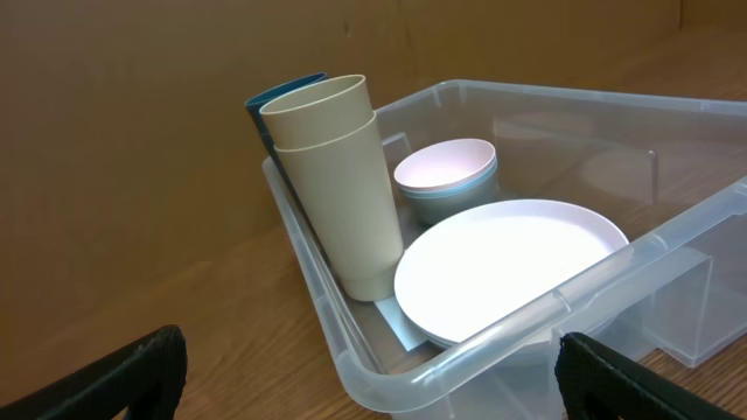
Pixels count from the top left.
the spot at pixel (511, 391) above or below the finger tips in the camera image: below
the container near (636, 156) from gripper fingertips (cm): 30
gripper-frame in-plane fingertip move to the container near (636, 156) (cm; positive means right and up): [21, -2]
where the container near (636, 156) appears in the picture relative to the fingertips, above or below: above
